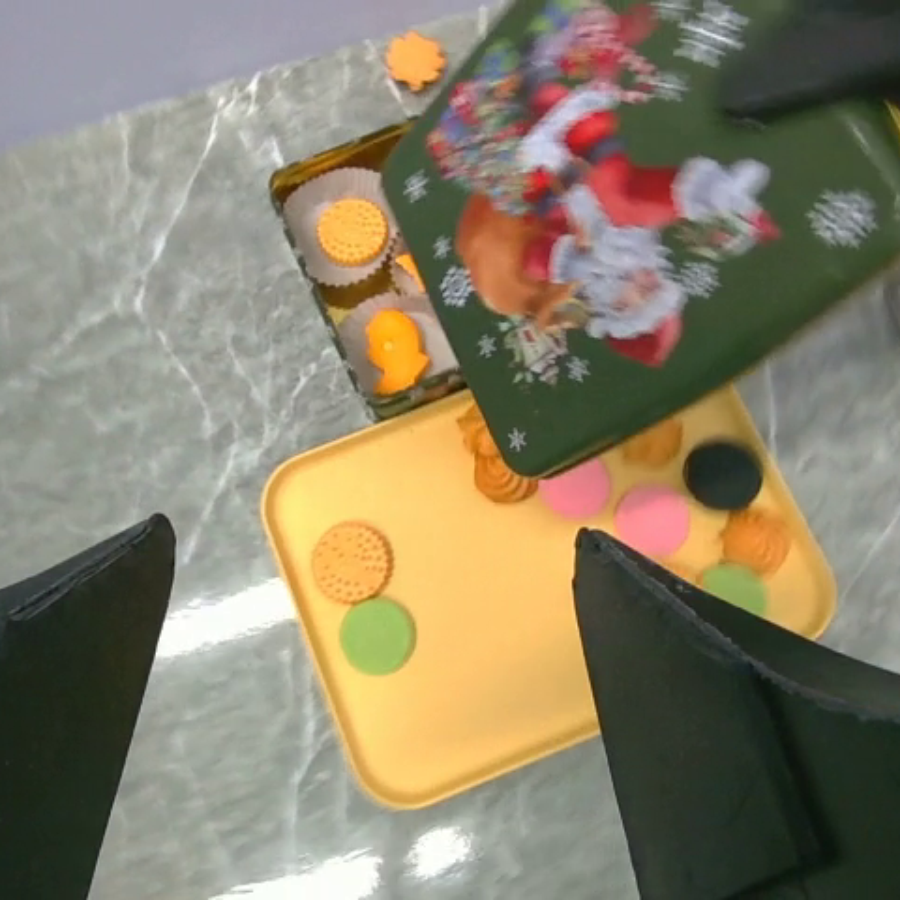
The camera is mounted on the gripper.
Q: Which side of the frame, right or left, is free of the lid?
1: left 2: right
A: 1
Q: Which side of the image has the lid in it, right or left?
1: right 2: left
A: 1
Q: Reading the image line by line, starting at the top like a page of text, which of the lid or the pink disc located at (576, 495) comes earlier?
1: the lid 2: the pink disc
A: 1
Q: If this photo were rotated 180 degrees, which would then sit nearer the top edge, the lid or the pink disc located at (576, 495)?
1: the pink disc 2: the lid
A: 1
Q: Suppose the green disc located at (375, 629) is centered in the frame; which way should the camera turn to center the pink disc located at (576, 495) instead, right or left?
1: left 2: right
A: 2
Q: Would the lid need a longer hook than the green disc located at (375, 629) to pull it in to the camera?
1: no 2: yes
A: 1
